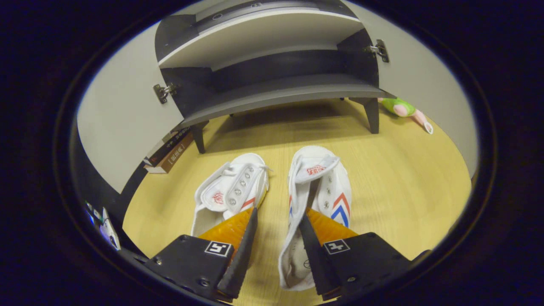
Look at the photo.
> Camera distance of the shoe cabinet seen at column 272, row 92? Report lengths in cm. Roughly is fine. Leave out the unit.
25
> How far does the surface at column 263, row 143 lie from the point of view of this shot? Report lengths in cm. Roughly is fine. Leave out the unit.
32
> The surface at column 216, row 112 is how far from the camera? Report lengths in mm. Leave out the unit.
243
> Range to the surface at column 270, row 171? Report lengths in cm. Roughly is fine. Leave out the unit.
25
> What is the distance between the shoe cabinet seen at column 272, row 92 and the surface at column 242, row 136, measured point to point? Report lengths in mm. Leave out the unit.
175
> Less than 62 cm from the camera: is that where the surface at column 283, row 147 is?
yes
